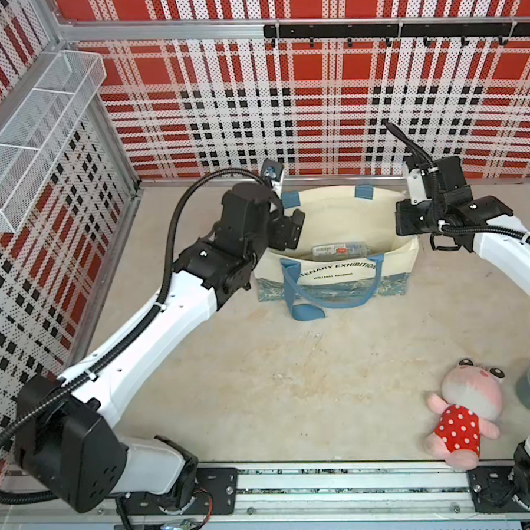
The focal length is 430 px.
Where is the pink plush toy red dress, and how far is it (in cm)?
(468, 403), 78.6 cm
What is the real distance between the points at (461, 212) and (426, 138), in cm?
61.4
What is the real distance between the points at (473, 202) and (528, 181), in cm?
72.4
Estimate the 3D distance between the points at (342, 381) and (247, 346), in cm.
21.3
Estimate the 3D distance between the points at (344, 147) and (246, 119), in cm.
28.4
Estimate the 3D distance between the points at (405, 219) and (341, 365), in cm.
34.2
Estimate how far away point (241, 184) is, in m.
0.608
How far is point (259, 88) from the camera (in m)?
1.058
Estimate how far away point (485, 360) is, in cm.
90.0
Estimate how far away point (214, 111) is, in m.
1.105
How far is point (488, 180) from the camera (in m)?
1.268
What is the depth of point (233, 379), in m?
0.890
